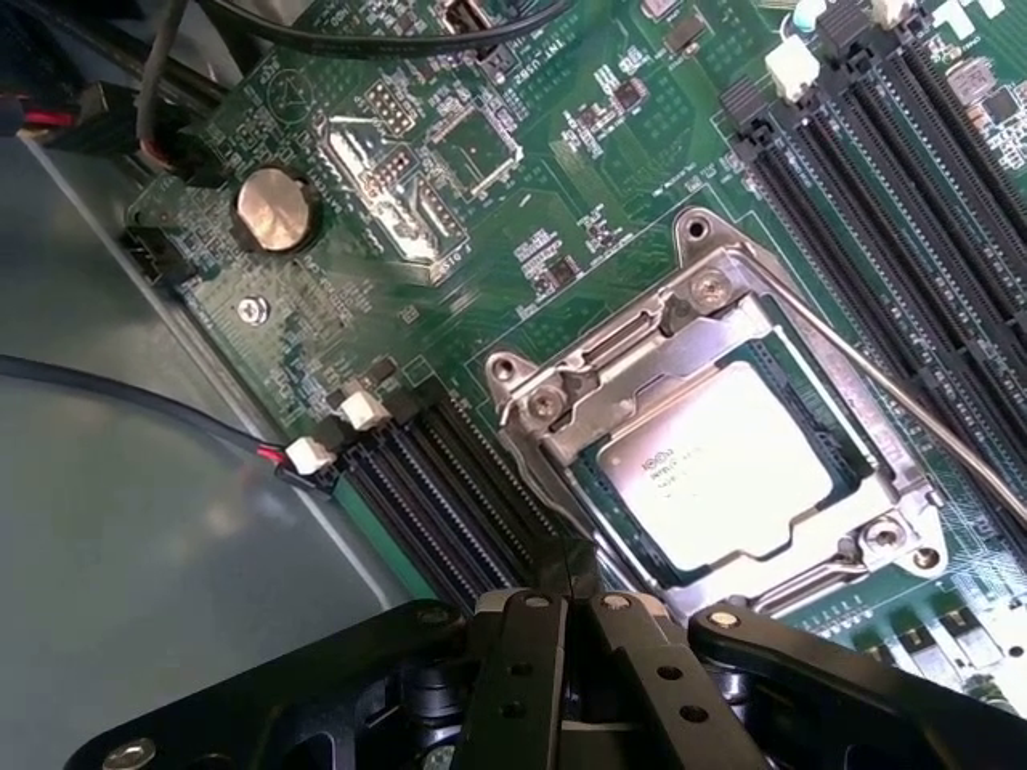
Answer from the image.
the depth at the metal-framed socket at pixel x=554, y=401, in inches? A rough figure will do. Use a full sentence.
The metal-framed socket at pixel x=554, y=401 sits 6 inches from the camera.
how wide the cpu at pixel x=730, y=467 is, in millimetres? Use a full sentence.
To grasp the cpu at pixel x=730, y=467, the gripper must open about 43 millimetres.
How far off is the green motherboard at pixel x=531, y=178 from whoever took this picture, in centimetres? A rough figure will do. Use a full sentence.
The estimated depth of the green motherboard at pixel x=531, y=178 from the camera is 15 centimetres.
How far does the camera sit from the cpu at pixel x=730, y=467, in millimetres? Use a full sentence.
The estimated depth of the cpu at pixel x=730, y=467 from the camera is 146 millimetres.
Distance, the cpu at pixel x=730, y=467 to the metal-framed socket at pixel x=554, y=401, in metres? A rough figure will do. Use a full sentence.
In the real scene, the cpu at pixel x=730, y=467 and the metal-framed socket at pixel x=554, y=401 are separated by 0.04 metres, point to point.
